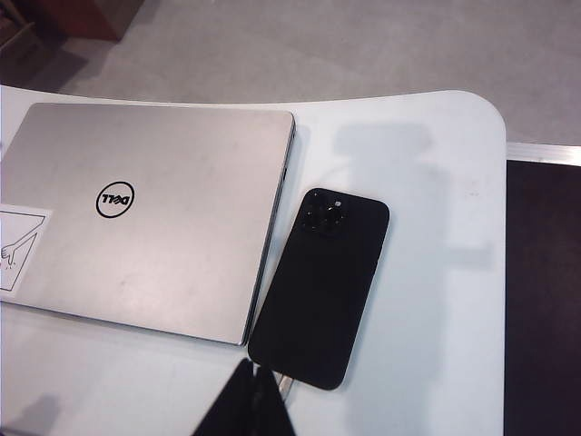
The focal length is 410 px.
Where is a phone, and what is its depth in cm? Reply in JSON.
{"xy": [307, 322], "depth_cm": 33.1}
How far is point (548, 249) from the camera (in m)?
0.492
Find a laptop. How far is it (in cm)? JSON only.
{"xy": [160, 195], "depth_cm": 40.1}
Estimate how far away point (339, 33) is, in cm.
140.7
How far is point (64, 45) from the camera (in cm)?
166.7
